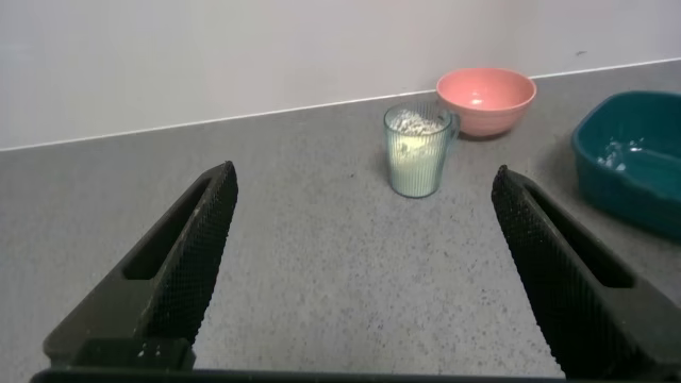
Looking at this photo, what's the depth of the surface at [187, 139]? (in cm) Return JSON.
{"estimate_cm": 67.4}
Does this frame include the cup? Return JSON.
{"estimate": true}
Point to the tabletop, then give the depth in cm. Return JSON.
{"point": [319, 245], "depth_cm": 43.6}
